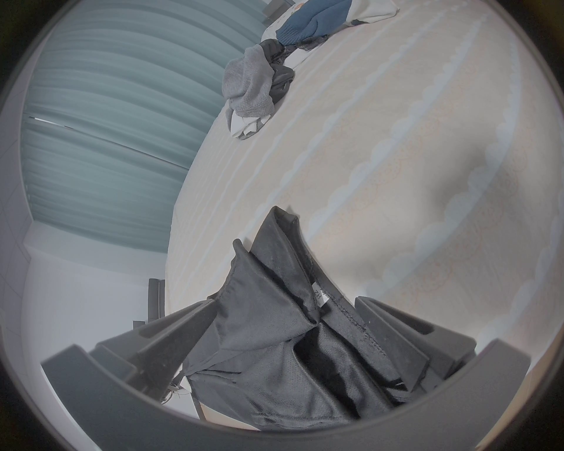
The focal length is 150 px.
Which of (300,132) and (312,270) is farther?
(300,132)

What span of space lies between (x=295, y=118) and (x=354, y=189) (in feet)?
0.543

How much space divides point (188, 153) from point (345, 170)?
64.00 inches

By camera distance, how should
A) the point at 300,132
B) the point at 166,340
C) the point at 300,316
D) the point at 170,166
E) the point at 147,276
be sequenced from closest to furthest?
1. the point at 166,340
2. the point at 300,316
3. the point at 300,132
4. the point at 170,166
5. the point at 147,276

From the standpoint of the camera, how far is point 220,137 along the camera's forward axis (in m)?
0.548

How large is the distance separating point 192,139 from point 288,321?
1.622 meters

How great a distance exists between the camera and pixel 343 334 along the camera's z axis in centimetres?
9.7

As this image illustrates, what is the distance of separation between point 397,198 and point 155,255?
2.904 metres

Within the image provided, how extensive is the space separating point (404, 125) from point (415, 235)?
0.315ft

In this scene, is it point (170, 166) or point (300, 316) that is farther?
point (170, 166)

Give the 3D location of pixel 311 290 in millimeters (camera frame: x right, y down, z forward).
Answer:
(24, 53, 119)

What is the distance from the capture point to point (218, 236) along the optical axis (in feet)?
0.987

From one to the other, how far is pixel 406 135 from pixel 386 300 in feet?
0.432

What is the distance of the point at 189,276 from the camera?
41.8 centimetres

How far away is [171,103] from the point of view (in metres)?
0.874

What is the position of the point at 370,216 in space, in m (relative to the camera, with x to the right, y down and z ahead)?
(0.069, -0.008, 0.108)

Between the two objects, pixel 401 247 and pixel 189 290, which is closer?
pixel 401 247

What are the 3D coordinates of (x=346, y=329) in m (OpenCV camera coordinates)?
(0.049, 0.079, 0.097)

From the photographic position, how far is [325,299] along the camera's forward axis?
11.7cm

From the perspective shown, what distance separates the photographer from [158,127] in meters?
0.963

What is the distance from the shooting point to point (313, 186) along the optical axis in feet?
0.507

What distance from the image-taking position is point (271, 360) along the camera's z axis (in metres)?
0.123

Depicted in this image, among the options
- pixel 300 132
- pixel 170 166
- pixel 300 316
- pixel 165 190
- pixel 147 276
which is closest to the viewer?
pixel 300 316
